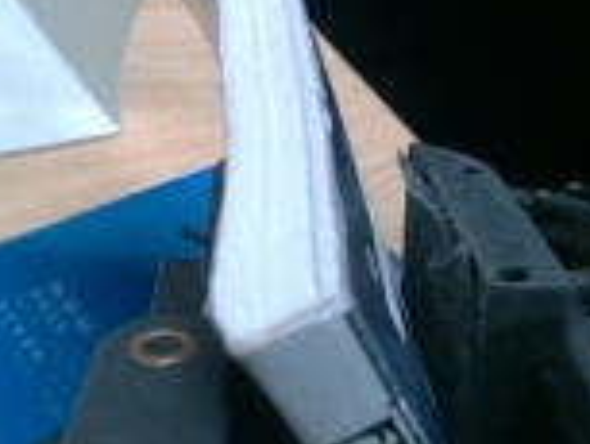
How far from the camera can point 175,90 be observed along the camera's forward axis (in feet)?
1.426

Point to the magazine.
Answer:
(271, 94)

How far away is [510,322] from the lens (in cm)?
7.4

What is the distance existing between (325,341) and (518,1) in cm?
123.4

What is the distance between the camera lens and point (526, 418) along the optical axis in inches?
2.98

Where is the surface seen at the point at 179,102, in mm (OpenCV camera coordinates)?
(-60, -62, 429)

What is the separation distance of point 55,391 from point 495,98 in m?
1.128

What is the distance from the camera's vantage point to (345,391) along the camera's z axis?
0.207 feet

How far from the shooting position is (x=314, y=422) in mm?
64

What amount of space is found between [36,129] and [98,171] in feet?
0.102

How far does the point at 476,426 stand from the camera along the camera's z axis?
7.7 centimetres

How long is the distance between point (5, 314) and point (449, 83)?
1141mm

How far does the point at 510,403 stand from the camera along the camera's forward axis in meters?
0.076

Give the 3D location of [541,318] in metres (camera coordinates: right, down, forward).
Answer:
(0.021, 0.008, 0.073)

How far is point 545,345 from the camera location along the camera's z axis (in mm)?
74
